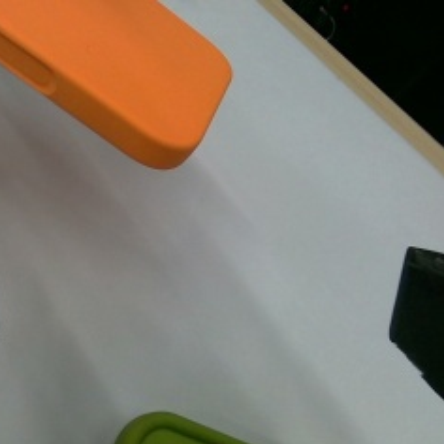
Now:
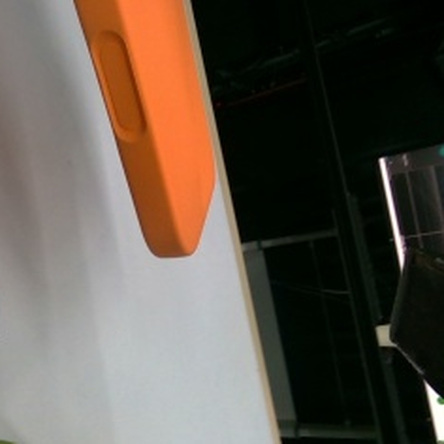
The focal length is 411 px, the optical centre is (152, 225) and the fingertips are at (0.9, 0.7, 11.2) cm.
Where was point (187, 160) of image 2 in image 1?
[148, 69]
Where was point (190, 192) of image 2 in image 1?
[165, 94]
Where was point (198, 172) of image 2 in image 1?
[178, 73]
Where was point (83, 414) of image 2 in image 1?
[260, 366]
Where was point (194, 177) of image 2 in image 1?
[172, 81]
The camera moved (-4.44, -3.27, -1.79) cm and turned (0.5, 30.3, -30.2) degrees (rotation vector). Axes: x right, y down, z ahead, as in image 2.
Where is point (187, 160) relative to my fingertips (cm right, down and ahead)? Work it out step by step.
Same point in image 1: (148, 69)
Lens distortion: small
With the camera's turn undone = (148, 69) rotated by (-0.5, -30.3, 30.2) degrees = (13, 19)
Shift in x = 13 - 187 = -174 px
Pixels from centre = 13 - 152 = -139 px
Depth = (focal length * move right - pixels from centre * move ahead) / shift = (411 * (-4.44) - (-139) * (-1.79)) / (-174) = (-1824.84 - 248.81) / (-174) = -2073.65 / (-174) = 11.9 cm
Right of the camera = (x - centre x) * depth / focal length = (187 - 152) * 11.9 / 411 = 1.0 cm
Down from the camera = (y - centre y) * depth / focal length = (160 - 225) * 11.9 / 411 = -1.9 cm
From the fingertips = (right, down, depth) - fingertips = (1.0, -1.9, 11.9) - (0.9, 0.7, 11.2) = (0.1, -2.6, 0.7) cm
Is that point where the fingertips would close? no
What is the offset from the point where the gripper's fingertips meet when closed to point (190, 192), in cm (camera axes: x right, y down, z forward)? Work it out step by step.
Same point in image 1: (165, 94)
Lens distortion: small
With the camera's turn undone = (165, 94) rotated by (-0.5, -30.3, 30.2) degrees = (15, 54)
Shift in x = 15 - 190 = -175 px
Pixels from centre = 15 - 152 = -137 px
Depth = (focal length * move right - pixels from centre * move ahead) / shift = (411 * (-4.44) - (-137) * (-1.79)) / (-175) = (-1824.84 - 245.23) / (-175) = -2070.07 / (-175) = 11.8 cm
Right of the camera = (x - centre x) * depth / focal length = (190 - 152) * 11.8 / 411 = 1.1 cm
Down from the camera = (y - centre y) * depth / focal length = (192 - 225) * 11.8 / 411 = -0.9 cm
From the fingertips = (right, down, depth) - fingertips = (1.1, -0.9, 11.8) - (0.9, 0.7, 11.2) = (0.2, -1.6, 0.6) cm
Is that point where the fingertips would close? maybe
